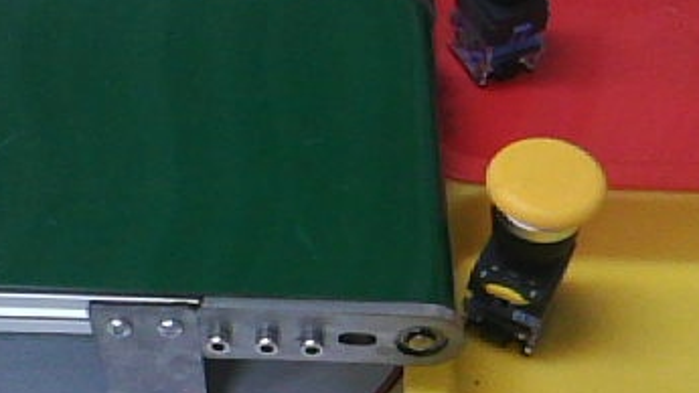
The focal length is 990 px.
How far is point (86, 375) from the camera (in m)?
0.362
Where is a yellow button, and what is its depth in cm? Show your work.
Location: (546, 181)
Opposite edges: (491, 160), (599, 206)
Size in the image = √((599 − 491)² + (206 − 160)²) = 117 px
Real size ≈ 3.7 cm
Distance = focal length × real size / size in the image = 990 × 3.7 / 117 = 31.3 cm
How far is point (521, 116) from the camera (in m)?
0.441
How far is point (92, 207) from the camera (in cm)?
31.9
